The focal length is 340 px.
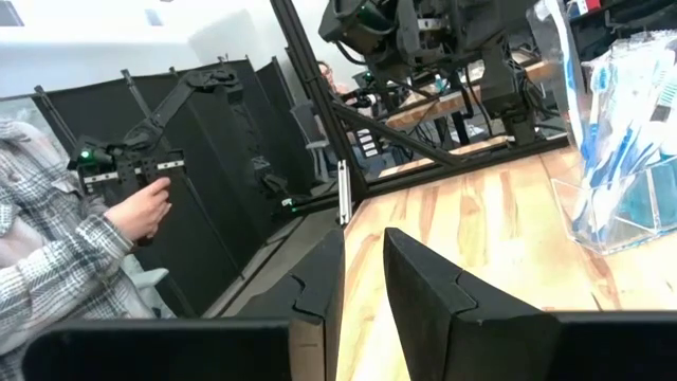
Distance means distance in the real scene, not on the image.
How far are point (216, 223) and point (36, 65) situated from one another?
1.753m

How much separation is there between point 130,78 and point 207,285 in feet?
5.277

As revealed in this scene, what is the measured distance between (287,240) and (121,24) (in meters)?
2.551

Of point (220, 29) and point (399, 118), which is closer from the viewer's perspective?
point (399, 118)

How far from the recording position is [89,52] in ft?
9.354

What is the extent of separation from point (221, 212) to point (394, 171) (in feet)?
7.570

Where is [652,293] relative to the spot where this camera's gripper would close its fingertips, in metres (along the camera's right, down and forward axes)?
(0.261, 0.073, 0.184)

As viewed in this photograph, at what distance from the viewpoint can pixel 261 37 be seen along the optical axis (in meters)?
3.493

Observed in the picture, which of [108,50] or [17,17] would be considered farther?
[108,50]

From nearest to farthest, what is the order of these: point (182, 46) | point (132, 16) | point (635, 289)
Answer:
point (635, 289) → point (132, 16) → point (182, 46)

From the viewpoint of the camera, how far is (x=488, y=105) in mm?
648

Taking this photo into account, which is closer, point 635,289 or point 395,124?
point 635,289

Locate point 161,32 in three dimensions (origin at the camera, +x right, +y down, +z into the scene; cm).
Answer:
(-179.1, -158.7, 348.1)

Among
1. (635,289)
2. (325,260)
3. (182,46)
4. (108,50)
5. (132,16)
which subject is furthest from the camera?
(182,46)

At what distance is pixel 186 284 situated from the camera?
2.466 m

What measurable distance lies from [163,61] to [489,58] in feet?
11.774

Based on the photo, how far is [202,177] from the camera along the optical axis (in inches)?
110.51

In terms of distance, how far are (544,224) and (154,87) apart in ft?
9.316

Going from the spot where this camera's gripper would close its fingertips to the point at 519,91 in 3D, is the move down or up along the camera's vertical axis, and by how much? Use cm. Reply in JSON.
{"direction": "up", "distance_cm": 18.9}

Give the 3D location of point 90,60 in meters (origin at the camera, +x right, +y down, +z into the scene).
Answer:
(-2.056, -1.060, 2.840)

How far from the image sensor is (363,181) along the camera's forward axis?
2.663ft

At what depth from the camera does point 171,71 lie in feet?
9.440

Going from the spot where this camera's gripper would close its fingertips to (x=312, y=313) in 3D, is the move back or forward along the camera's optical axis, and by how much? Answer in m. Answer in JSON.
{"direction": "back", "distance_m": 0.051}

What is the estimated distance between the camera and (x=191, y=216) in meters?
2.634

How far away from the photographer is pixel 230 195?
119.34 inches

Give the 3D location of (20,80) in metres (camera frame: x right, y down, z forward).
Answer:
(-2.245, -0.759, 2.420)

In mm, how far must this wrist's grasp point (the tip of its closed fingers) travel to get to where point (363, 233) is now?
549
